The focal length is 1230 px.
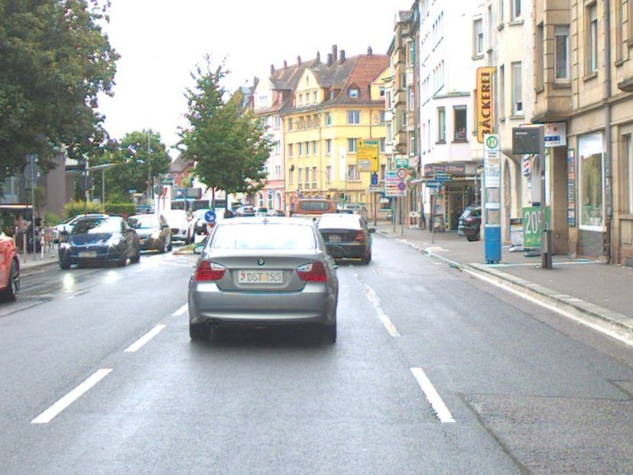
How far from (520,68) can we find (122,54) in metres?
14.8

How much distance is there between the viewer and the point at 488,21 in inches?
2096

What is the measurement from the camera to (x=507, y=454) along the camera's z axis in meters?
8.10

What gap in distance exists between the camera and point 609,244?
3138cm

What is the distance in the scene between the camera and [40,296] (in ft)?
76.6

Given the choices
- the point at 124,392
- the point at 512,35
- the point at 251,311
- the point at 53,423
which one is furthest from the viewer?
the point at 512,35

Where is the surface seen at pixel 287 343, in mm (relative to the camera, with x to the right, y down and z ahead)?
(-326, 1155, 14127)

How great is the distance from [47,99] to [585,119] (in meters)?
20.2

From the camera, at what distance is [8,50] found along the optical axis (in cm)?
4320

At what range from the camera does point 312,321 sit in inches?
529

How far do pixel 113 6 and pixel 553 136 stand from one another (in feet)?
77.3

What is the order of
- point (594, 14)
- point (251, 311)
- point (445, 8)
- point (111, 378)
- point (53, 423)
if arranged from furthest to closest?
point (445, 8)
point (594, 14)
point (251, 311)
point (111, 378)
point (53, 423)

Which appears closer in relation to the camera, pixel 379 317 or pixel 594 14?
pixel 379 317

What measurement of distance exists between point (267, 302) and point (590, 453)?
571 centimetres

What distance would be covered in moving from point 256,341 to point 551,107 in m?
23.8

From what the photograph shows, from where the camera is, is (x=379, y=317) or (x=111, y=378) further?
(x=379, y=317)

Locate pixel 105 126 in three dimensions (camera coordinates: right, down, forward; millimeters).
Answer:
(-9319, -4676, 54443)

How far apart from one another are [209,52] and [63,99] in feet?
18.5

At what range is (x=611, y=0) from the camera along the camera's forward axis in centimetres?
3117

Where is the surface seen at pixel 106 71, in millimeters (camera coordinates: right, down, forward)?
(-7945, -5985, 46646)

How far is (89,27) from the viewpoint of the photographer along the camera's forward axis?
172ft

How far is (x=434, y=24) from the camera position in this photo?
7731cm

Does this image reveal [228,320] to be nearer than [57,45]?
Yes
